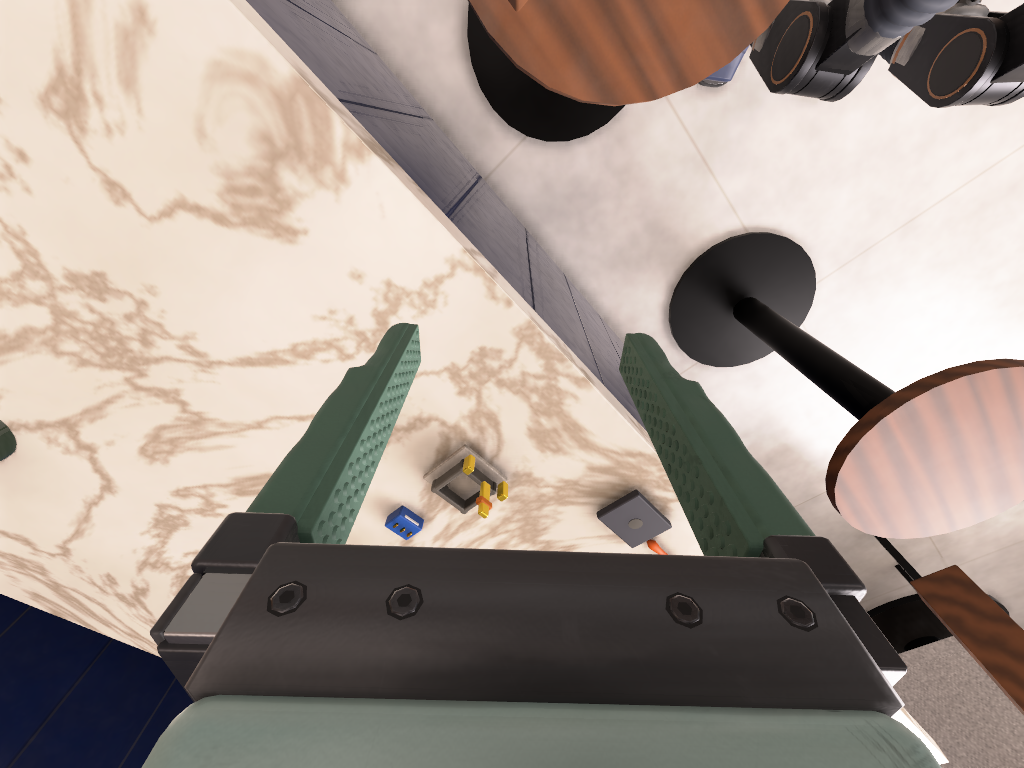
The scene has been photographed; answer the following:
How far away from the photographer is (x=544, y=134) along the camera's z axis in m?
1.075

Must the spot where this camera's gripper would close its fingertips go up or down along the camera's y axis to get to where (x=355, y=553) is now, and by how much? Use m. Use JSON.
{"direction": "down", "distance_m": 0.039}

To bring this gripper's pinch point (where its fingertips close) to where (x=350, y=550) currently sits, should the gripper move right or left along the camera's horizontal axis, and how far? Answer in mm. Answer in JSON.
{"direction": "left", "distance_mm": 27}

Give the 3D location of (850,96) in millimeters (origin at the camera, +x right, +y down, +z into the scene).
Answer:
(850, -722, 1045)

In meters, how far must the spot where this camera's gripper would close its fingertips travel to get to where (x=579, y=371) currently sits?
0.226

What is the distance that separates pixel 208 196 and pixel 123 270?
0.349 ft

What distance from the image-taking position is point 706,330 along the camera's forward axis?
134.3 cm

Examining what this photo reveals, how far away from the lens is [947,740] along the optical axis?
1.318 meters

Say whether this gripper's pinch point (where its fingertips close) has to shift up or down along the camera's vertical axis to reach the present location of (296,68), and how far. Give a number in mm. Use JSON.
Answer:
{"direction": "up", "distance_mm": 194}

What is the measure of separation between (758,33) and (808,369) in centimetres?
77.0

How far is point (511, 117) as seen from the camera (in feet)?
3.465

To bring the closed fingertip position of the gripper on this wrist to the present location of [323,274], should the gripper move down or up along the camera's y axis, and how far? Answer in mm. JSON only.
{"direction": "up", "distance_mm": 75}

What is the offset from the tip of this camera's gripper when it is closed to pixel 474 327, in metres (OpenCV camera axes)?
(-0.037, -0.035, 0.196)

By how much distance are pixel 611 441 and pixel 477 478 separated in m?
0.142

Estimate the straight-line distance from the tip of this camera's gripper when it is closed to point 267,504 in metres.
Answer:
0.108

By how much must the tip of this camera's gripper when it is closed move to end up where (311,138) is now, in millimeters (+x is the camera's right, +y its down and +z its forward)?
(-144, -157, 124)

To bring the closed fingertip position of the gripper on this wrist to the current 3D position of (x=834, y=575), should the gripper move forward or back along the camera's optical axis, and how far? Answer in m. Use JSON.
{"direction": "back", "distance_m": 0.097}

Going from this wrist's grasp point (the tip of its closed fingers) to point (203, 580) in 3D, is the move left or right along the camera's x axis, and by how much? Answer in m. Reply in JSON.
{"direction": "left", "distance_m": 0.052}

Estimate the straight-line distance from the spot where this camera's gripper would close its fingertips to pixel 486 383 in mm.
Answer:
227

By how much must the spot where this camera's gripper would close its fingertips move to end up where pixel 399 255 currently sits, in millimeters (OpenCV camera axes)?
(-94, -88, 165)
